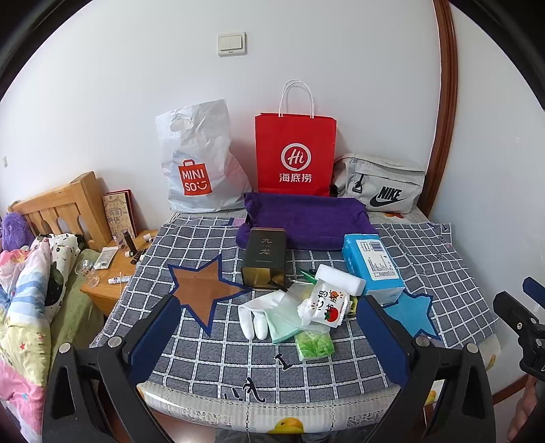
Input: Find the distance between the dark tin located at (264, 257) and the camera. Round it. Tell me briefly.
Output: Looks like 38 cm.
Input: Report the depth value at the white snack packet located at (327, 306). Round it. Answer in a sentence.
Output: I'd estimate 29 cm.
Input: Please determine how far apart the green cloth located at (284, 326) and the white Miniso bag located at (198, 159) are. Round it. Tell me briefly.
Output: About 43 cm apart.
